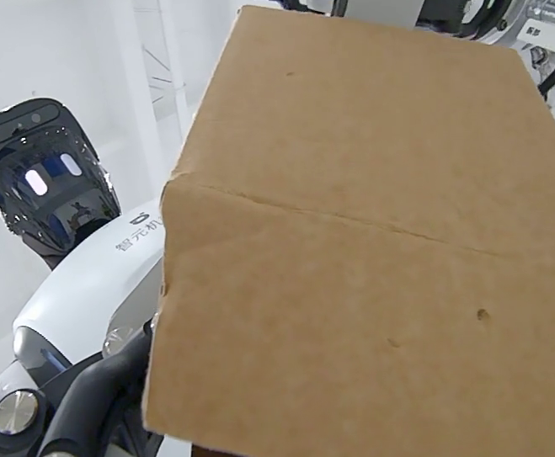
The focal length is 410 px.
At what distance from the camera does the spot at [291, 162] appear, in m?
Roughly 0.068 m.
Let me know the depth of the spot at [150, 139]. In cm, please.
Roughly 343.6 cm.
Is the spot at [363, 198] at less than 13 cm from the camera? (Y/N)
Y.
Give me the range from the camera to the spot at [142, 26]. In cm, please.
Roughly 306.7 cm.
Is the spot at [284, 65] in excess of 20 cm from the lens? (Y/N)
N.
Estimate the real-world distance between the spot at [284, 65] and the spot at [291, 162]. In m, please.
Roughly 0.030 m.
